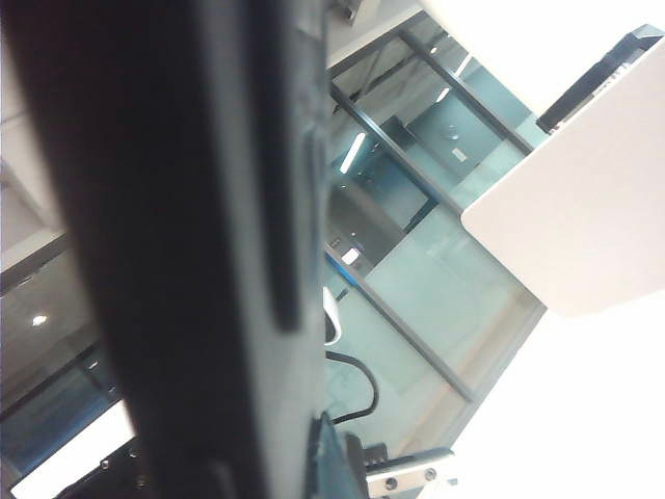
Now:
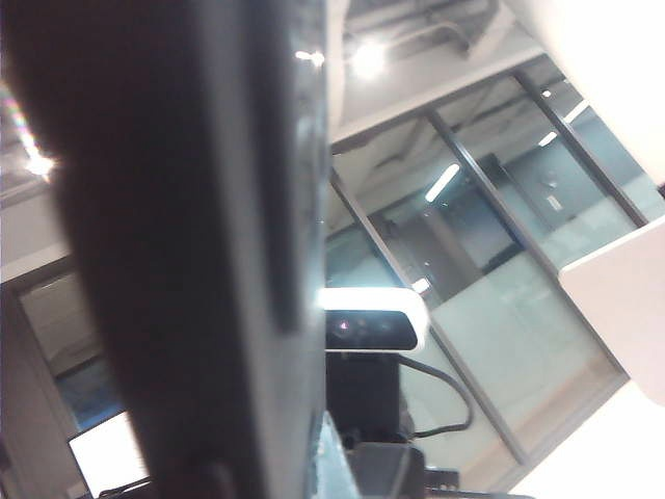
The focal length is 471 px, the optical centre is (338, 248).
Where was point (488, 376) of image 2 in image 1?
[428, 328]
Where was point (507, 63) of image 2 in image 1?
[391, 25]
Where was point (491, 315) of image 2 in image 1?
[420, 271]
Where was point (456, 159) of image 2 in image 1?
[361, 127]
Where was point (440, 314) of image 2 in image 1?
[372, 279]
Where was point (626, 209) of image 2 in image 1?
[521, 148]
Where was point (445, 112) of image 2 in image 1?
[341, 82]
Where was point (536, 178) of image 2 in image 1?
[439, 134]
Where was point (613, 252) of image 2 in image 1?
[503, 185]
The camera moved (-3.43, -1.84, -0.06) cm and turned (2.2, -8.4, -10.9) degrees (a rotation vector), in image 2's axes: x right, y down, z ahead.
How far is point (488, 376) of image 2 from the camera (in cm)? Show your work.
Same point in image 1: (428, 328)
Lens distortion: small
With the camera's turn undone = (428, 328) rotated by (-2.2, 8.4, 10.9) degrees = (483, 373)
Disparity in x = 483 - 488 = -5 px, too small to triangulate
Depth: about 331.2 cm
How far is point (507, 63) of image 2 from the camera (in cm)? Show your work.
Same point in image 1: (391, 25)
Lens distortion: small
With the camera's turn undone = (391, 25) rotated by (-2.2, 8.4, 10.9) degrees = (502, 60)
Disparity in x = 502 - 507 = -5 px, too small to triangulate
Depth: about 366.9 cm
